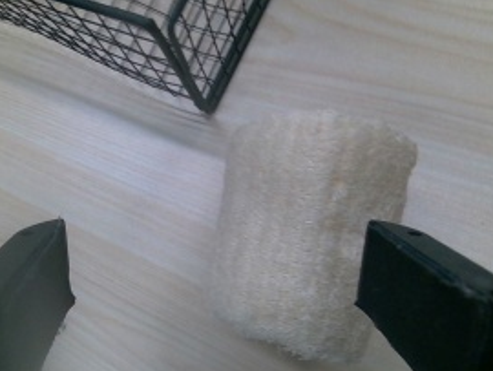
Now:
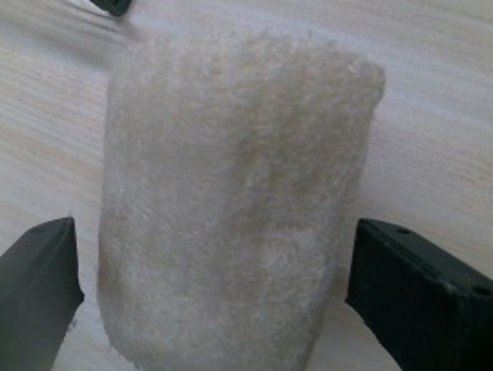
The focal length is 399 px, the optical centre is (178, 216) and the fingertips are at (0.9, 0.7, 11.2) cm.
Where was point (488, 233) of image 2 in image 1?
out of view
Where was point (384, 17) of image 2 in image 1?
[396, 115]
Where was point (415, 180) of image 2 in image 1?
[432, 225]
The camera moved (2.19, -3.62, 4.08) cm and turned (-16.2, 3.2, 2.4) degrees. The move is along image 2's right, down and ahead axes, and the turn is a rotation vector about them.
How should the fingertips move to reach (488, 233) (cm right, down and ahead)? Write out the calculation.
Same point in image 1: out of view, so can't triangulate
Depth by eye: about 12.3 cm
Right of the camera = (x - centre x) * depth / focal length = (488 - 178) * 12.3 / 399 = 9.6 cm
Down from the camera = (y - centre y) * depth / focal length = (233 - 216) * 12.3 / 399 = 0.5 cm
From the fingertips = (right, down, depth) - fingertips = (9.6, 0.5, 12.3) - (0.9, 0.7, 11.2) = (8.7, -0.2, 1.1) cm
Between the fingers? no
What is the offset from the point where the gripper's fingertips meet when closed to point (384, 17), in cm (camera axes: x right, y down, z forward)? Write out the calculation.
Same point in image 1: (396, 115)
Lens distortion: small
Corrected for the turn = (396, 115) rotated by (16.2, -3.2, -2.4) degrees = (385, -23)
Parallax in y = -23 - 17 = -40 px
Pixels from centre = -23 - 216 = -239 px
Depth = (focal length * move down - pixels from centre * move ahead) / parallax = (399 * (-3.62) - (-239) * 4.08) / (-40) = (-1444.38 - (-975.12)) / (-40) = -469.26 / (-40) = 11.7 cm
Right of the camera: about 6.2 cm
Down from the camera: about -6.0 cm
From the fingertips = (right, down, depth) - fingertips = (6.2, -6.0, 11.7) - (0.9, 0.7, 11.2) = (5.3, -6.7, 0.5) cm
Between the fingers? no
